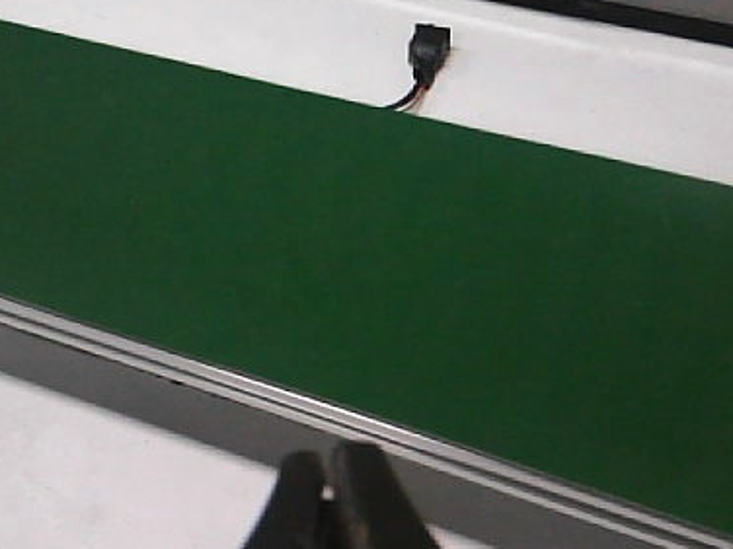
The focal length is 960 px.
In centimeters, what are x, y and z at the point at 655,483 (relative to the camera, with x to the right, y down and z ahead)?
(9.3, 6.7, 31.7)

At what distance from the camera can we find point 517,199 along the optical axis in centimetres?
39.2

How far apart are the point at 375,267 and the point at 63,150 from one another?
15.5 cm

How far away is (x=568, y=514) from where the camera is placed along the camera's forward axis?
32.9cm

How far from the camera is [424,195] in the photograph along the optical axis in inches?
15.56

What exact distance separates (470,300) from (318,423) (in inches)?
2.88

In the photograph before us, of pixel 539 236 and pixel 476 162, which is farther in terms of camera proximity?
pixel 476 162

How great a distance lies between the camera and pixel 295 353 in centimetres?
35.2

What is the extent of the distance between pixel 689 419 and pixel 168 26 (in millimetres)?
395

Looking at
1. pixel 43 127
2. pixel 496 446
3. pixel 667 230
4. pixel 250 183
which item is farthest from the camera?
pixel 43 127

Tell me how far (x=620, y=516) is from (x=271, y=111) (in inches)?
8.90

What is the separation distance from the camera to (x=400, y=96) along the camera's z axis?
1.749ft

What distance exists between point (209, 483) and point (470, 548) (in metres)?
0.11

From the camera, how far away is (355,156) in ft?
1.35

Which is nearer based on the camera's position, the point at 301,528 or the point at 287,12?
the point at 301,528

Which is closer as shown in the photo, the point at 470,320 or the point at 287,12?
the point at 470,320

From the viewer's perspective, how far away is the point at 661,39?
1.806 ft

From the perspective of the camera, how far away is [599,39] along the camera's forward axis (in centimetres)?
55.3

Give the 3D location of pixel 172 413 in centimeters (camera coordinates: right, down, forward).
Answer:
(-8.1, 5.8, 39.7)

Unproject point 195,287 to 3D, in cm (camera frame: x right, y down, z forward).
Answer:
(-6.7, 0.5, 37.2)

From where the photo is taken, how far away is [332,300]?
1.199 feet

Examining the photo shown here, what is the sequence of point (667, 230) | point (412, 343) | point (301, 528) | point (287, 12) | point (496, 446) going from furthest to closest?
point (287, 12), point (667, 230), point (412, 343), point (496, 446), point (301, 528)

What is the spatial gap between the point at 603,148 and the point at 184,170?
222mm
